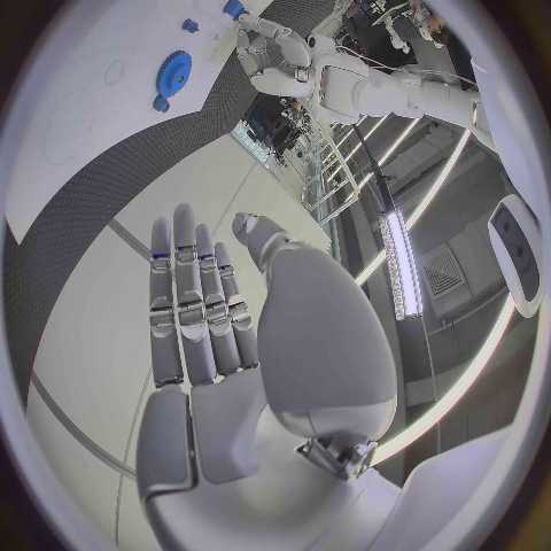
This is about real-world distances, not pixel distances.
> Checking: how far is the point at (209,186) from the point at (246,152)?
40.8 cm
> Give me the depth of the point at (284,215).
It's 137.9 cm away.
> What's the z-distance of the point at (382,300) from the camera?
It's roughly 204.1 cm from the lens.
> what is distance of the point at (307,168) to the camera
Estimated at 341.9 cm.
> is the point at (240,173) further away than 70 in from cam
No
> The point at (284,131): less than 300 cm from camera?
Yes
